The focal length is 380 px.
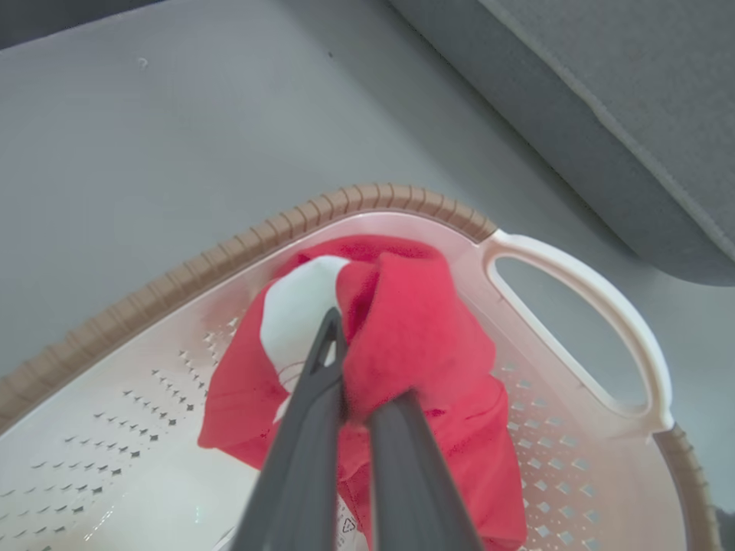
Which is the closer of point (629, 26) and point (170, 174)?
point (629, 26)

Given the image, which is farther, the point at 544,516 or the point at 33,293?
the point at 33,293

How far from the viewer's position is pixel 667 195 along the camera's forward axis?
0.28m

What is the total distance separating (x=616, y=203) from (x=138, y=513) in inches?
15.84

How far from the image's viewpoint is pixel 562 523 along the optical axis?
0.587 feet

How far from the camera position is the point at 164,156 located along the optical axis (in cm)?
29.0

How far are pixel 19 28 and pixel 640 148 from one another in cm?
49.2

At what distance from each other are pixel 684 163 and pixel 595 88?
82 mm

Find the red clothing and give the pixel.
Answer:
(420,322)

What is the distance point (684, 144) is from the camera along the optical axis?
9.99 inches

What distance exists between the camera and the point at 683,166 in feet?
0.86

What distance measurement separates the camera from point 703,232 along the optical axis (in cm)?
27.7

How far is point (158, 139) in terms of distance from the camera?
0.960ft

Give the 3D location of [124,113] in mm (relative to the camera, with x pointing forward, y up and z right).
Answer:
(292, 131, -196)

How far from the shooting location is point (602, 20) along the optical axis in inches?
9.63

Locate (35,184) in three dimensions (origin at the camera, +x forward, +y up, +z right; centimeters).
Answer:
(27.3, 6.9, -25.4)

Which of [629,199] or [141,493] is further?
[629,199]

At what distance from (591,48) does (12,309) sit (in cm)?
43.5

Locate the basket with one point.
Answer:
(191, 268)
